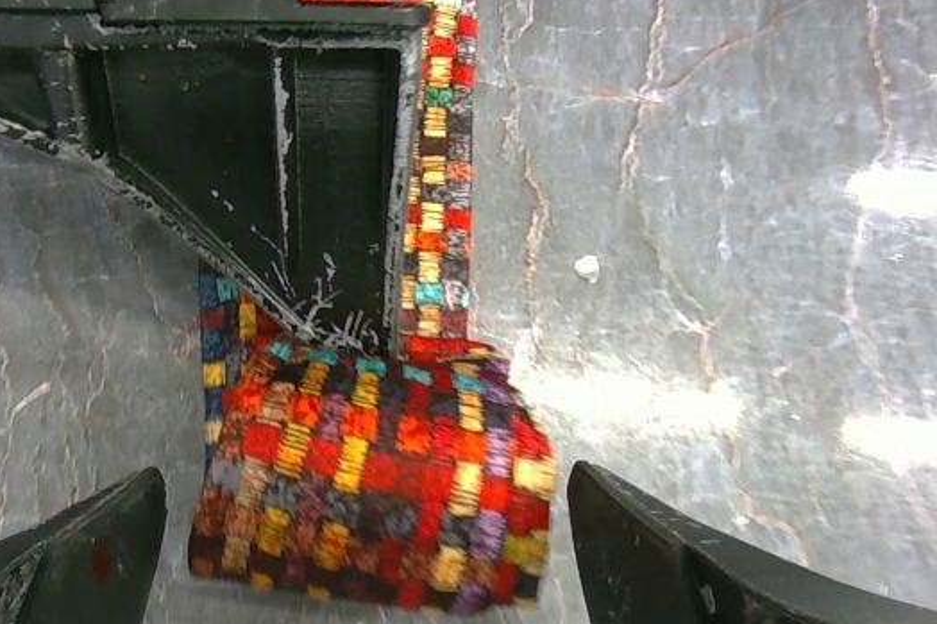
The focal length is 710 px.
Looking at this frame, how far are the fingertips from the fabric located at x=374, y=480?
1.4 cm

